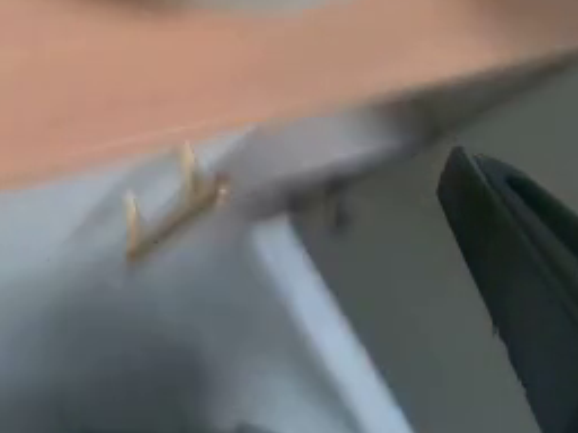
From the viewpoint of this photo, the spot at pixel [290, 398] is 1.085m away.
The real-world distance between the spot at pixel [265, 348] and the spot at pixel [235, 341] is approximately 0.048m.
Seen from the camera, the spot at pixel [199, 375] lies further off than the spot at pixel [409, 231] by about 0.140m.
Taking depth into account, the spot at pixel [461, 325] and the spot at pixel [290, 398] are 0.317m apart.
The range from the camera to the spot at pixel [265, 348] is 1.076m.
